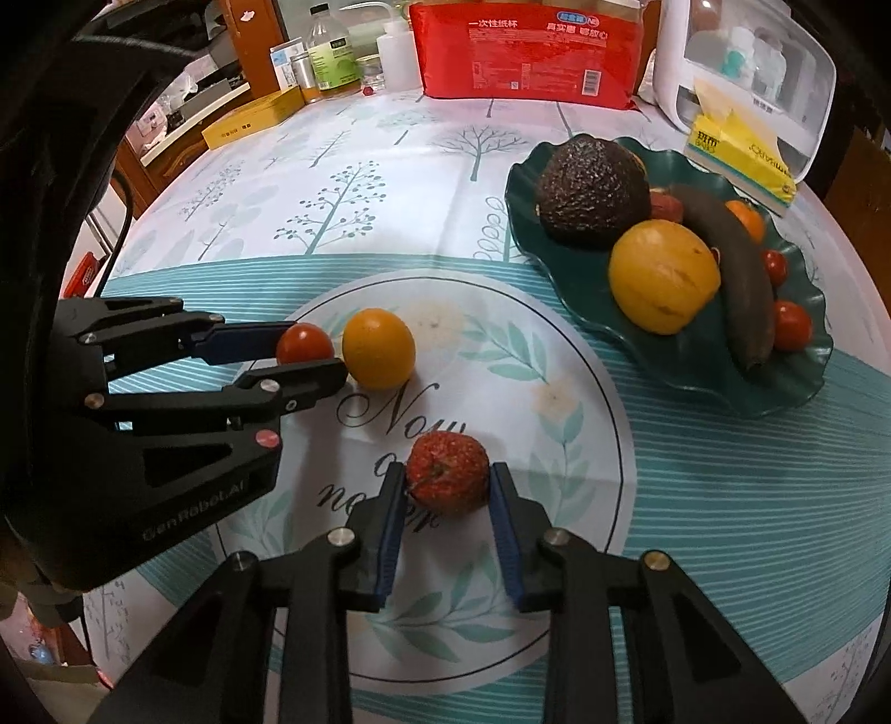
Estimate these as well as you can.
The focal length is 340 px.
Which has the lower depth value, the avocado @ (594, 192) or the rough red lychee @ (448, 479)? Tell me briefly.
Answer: The rough red lychee, I think.
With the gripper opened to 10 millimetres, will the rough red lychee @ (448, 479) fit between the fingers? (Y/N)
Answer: N
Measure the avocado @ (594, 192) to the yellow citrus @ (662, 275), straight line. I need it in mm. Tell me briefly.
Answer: Around 56 millimetres, point to point.
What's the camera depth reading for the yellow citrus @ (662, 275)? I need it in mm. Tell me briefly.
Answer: The camera is 111 millimetres from the yellow citrus @ (662, 275).
